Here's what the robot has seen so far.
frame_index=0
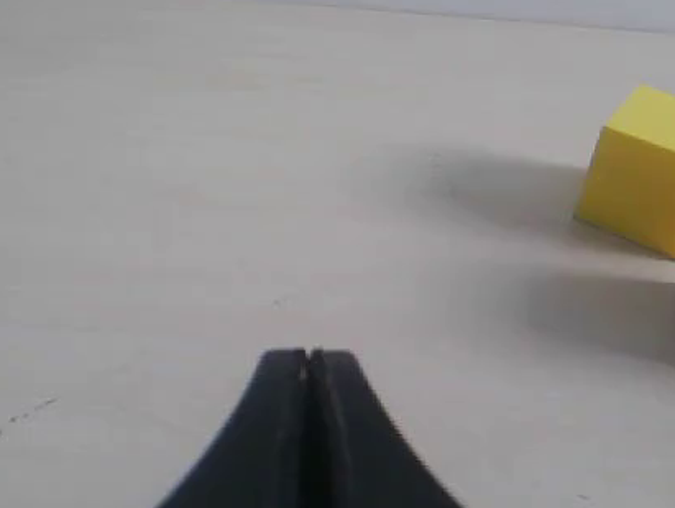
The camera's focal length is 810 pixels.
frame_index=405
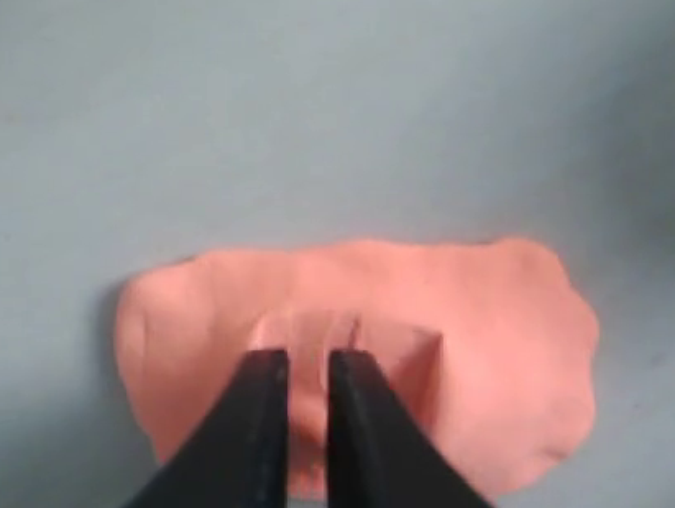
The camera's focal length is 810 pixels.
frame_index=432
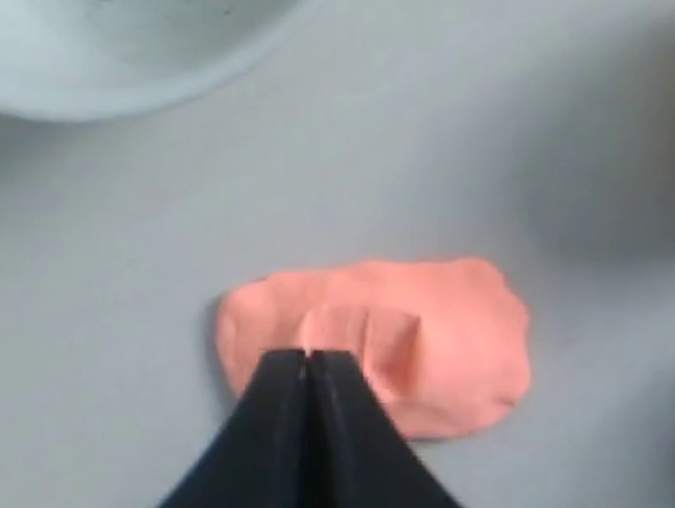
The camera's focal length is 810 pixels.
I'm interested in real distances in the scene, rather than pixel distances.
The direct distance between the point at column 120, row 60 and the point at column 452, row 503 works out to 14.3 centimeters.
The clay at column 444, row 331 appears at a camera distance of 20.1 centimeters.
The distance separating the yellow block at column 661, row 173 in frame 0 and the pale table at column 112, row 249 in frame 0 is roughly 27.7 centimeters.
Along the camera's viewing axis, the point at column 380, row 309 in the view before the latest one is 12.6 centimeters out.
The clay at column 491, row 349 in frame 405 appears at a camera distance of 12.8 centimeters.
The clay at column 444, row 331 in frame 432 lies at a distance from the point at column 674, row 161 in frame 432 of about 7.1 centimeters.
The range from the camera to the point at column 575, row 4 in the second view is 12.5 centimeters.
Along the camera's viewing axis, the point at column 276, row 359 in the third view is 11.2 centimeters out.
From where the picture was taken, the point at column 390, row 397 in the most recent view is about 20.3 centimeters away.
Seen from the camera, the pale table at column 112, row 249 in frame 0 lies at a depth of 39.8 centimeters.
